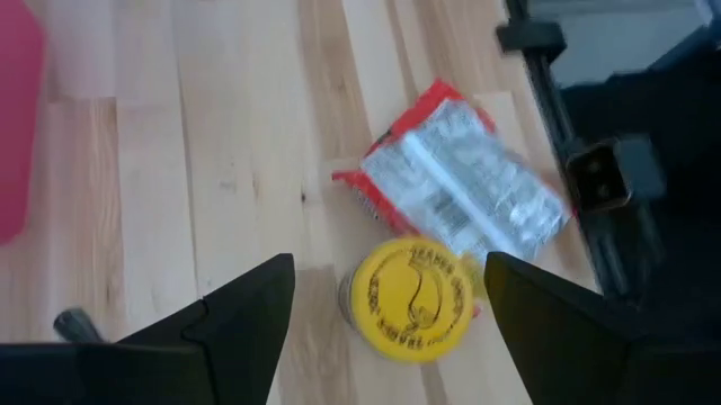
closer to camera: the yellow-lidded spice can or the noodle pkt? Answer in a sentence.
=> That would be the yellow-lidded spice can.
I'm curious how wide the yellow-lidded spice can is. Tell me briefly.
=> Just about 49 millimetres.
